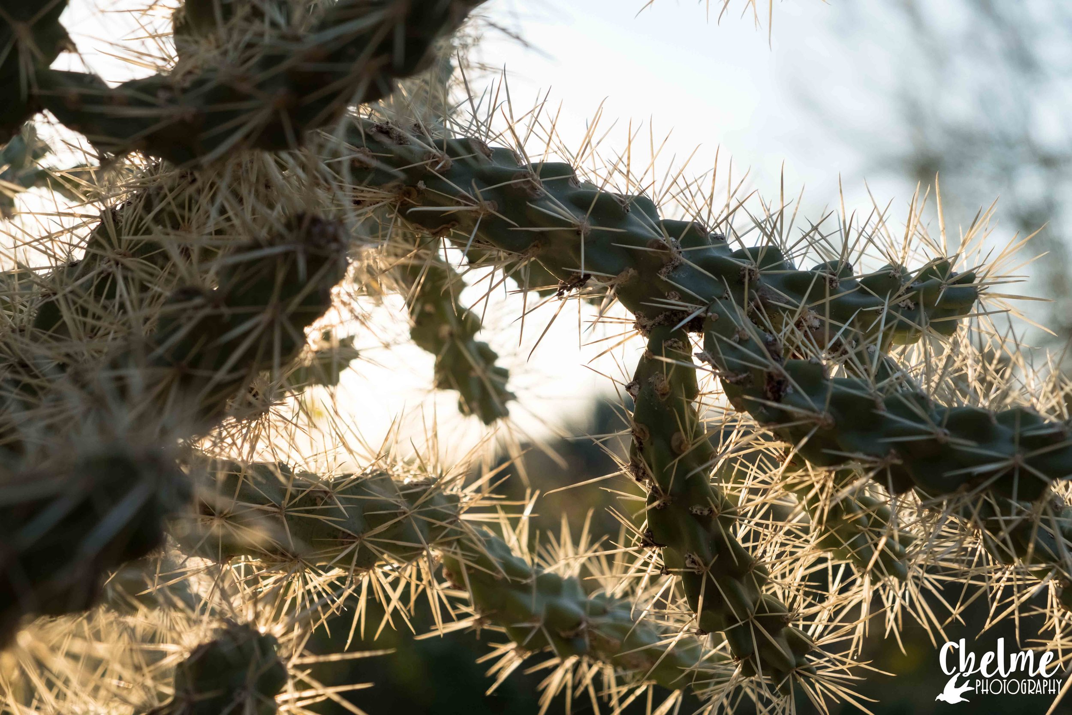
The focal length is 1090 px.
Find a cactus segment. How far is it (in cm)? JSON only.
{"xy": [639, 245], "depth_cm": 41.6}
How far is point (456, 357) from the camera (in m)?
0.605
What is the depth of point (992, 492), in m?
0.348
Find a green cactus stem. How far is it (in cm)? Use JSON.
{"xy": [703, 518], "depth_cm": 41.1}
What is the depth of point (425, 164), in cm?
41.3
